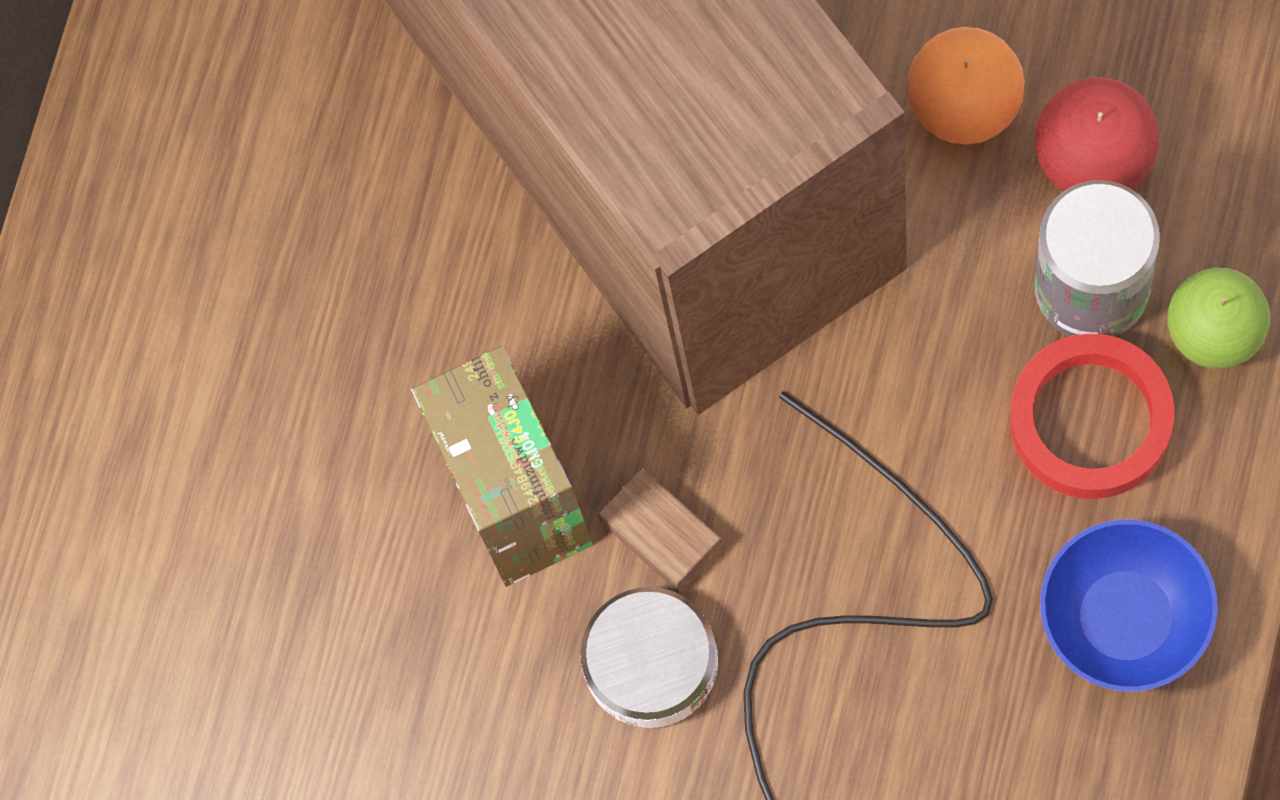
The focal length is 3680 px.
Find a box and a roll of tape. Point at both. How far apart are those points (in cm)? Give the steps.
Box: at (503, 465), depth ≈ 222.1 cm
Roll of tape: at (1114, 359), depth ≈ 234.6 cm
Gap in the image plane ≈ 39.0 cm
Depth gap = 234.6 - 222.1 = 12.5 cm
Straight-line distance = sqrt(gap in the image plane^2 + depth gap^2) = sqrt(39.0^2 + 12.5^2) = 41.0 cm
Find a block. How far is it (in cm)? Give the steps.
Pixel: (660, 530)
Edge pixels: (618, 492), (702, 568)
Apparent size = sqrt((702 - 618)^2 + (568 - 492)^2) = 113 px
Actual size ≈ 7.3 cm
Depth = focal length * actual size / apparent size = 3680 * 7.3 / 113 = 237.7 cm
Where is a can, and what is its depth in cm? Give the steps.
Pixel: (649, 657)
Edge pixels: (631, 590), (667, 725)
Apparent size = sqrt((667 - 631)^2 + (725 - 590)^2) = 140 px
Actual size ≈ 8.8 cm
Depth = focal length * actual size / apparent size = 3680 * 8.8 / 140 = 231.3 cm
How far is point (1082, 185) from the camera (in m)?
2.287
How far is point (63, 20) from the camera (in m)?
2.479
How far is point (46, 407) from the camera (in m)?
2.413
